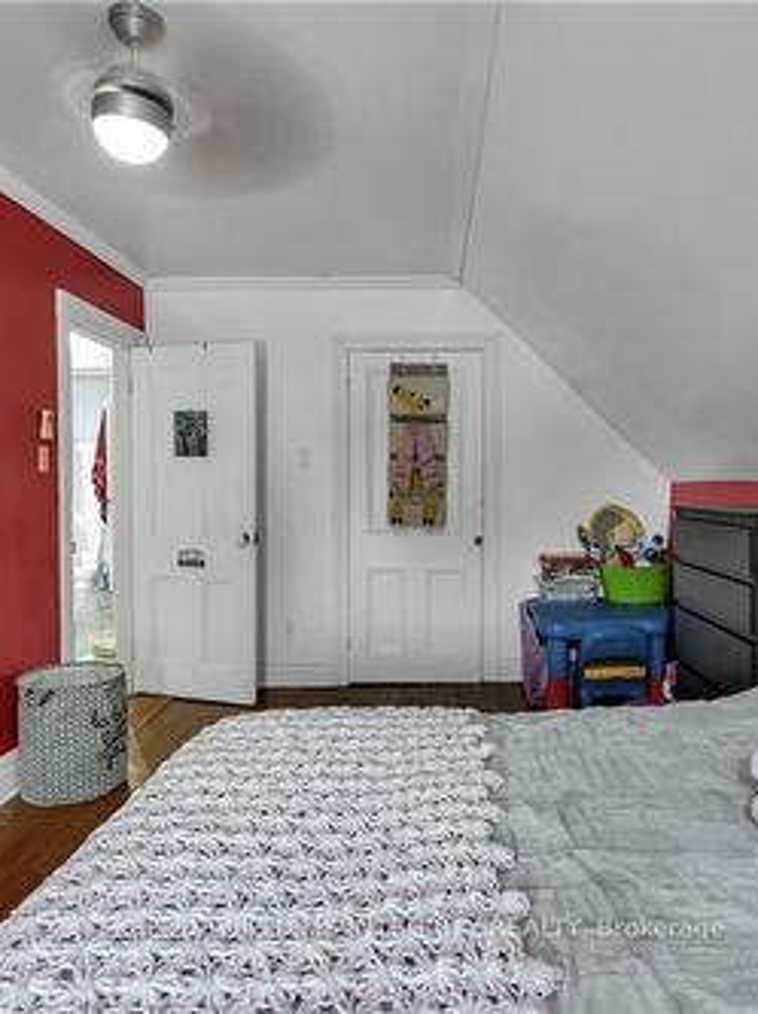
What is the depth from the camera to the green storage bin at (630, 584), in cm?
354.3
